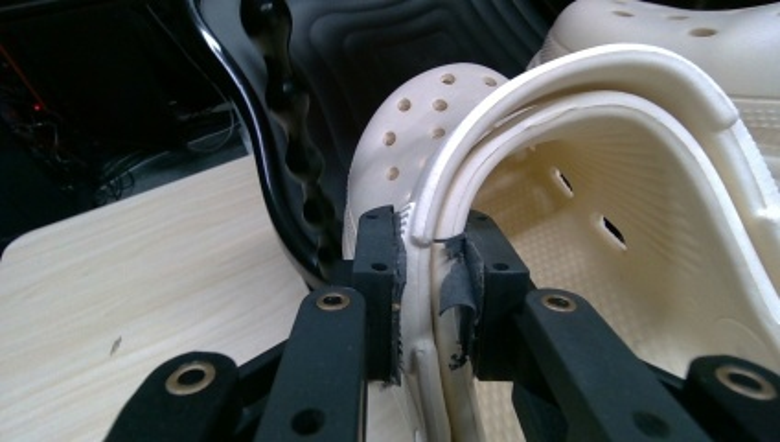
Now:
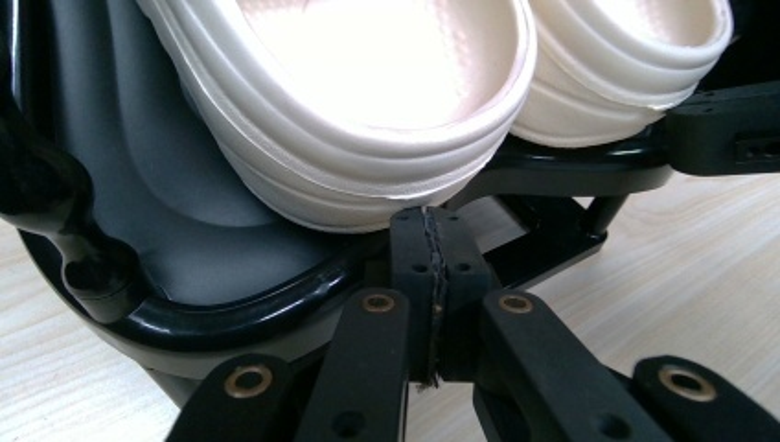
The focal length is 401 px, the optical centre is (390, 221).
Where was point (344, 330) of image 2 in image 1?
on the gripper
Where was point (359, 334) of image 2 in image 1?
on the gripper
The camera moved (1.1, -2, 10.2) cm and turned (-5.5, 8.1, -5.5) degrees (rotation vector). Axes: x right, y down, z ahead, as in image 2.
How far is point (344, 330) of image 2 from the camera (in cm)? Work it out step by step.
Same point in image 1: it moves with the camera, so can't triangulate
Depth ≈ 6.5 cm
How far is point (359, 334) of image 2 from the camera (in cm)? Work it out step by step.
Same point in image 1: it moves with the camera, so can't triangulate
Depth ≈ 6.4 cm
